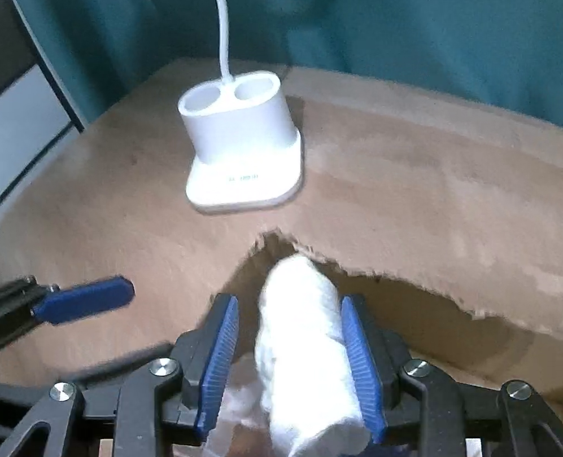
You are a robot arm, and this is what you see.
- Which one's further back, the point at (343,401) or the point at (46,111)?
[A] the point at (343,401)
[B] the point at (46,111)
- B
- From the camera's point of view, which is nearer: the point at (70,74) or the point at (533,179)?
[A] the point at (70,74)
[B] the point at (533,179)
- B
- Camera distance of the point at (457,27)?
[A] 44cm
[B] 26cm
[C] 15cm
- B
- distance the point at (46,262) and the point at (110,338)
[A] 15cm
[B] 10cm
- A
- Distance of the point at (46,262) from the lens?
[A] 15cm
[B] 134cm
[C] 31cm
[D] 64cm
- C
- Say how far the point at (457,27) is from the point at (70,74).
[A] 11cm
[B] 52cm
[C] 24cm
- B
- the camera and the point at (110,338) less than 10cm apart?
[A] Yes
[B] No
- B
